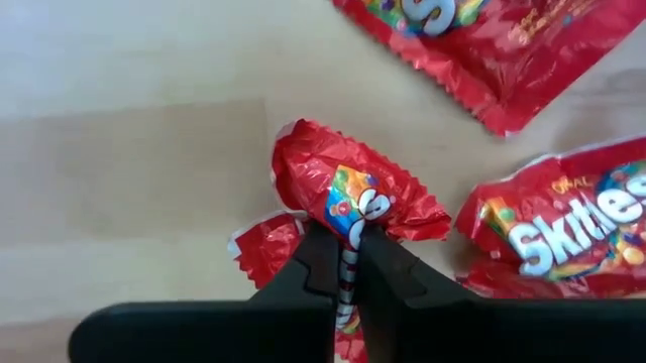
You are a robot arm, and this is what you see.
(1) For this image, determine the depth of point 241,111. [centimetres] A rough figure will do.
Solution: I'd say 10 cm.
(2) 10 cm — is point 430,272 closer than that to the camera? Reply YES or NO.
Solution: YES
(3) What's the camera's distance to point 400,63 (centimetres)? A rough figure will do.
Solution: It's about 9 cm away.
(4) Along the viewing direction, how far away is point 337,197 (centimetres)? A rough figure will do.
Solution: Roughly 9 cm.
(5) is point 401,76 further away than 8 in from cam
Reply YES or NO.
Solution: NO
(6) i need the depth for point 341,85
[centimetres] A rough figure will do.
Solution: 10 cm.
